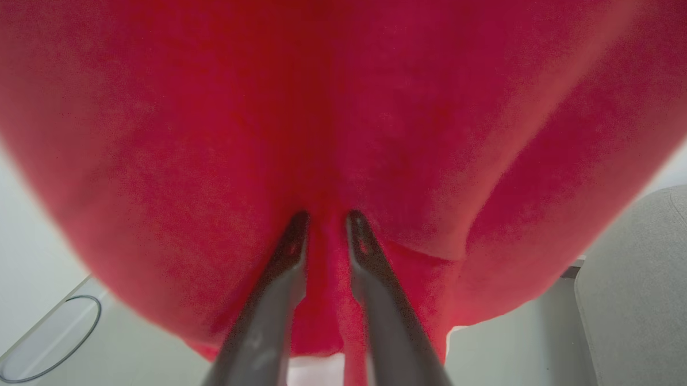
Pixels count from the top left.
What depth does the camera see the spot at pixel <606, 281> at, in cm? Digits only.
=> 38.8
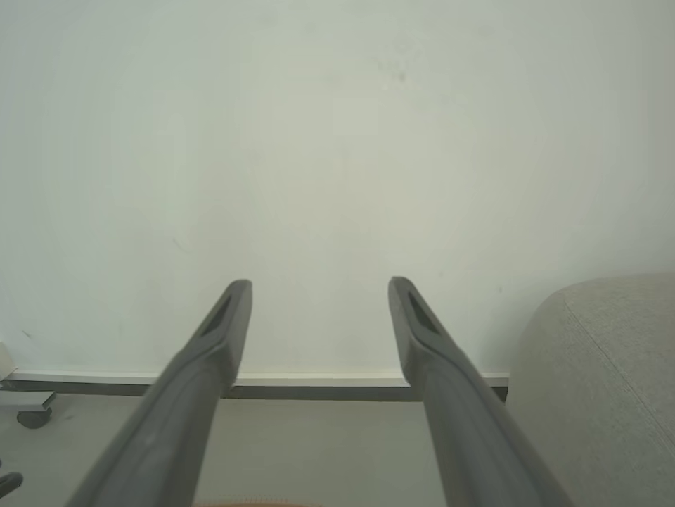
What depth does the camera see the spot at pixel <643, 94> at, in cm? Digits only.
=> 45.6
